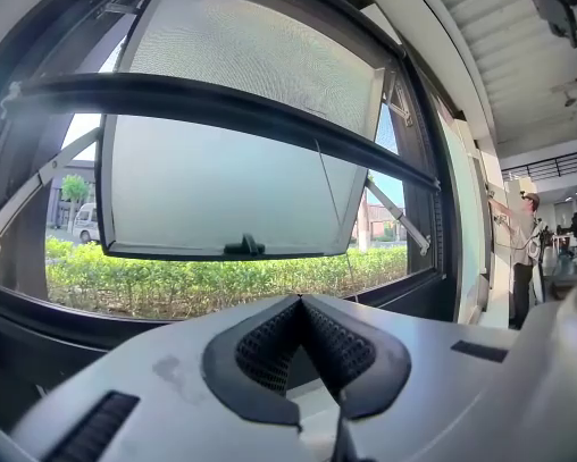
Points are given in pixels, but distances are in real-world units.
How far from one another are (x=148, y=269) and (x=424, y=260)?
1.294m

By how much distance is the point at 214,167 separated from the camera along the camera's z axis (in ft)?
1.327

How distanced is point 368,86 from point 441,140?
0.346m

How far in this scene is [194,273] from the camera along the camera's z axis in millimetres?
1008

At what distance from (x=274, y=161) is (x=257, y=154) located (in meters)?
0.053

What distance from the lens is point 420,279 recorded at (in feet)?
0.980

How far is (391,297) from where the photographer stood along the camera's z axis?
24.3 cm

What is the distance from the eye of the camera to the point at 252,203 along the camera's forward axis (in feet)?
1.574

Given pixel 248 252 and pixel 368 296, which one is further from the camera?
pixel 248 252

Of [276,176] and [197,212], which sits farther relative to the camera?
[276,176]

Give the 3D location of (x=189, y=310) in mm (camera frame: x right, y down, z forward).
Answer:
(-675, 553, 1052)

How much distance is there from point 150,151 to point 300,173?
1.359 feet

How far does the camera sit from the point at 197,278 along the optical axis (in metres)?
1.020

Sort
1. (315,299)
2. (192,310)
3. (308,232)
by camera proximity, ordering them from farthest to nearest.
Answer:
(192,310), (308,232), (315,299)

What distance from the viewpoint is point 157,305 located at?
952 millimetres

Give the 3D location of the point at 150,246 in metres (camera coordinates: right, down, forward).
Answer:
(-0.368, 0.050, 0.395)

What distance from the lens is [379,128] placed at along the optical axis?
19.97 inches

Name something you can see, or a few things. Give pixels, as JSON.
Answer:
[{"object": "person", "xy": [524, 240]}]
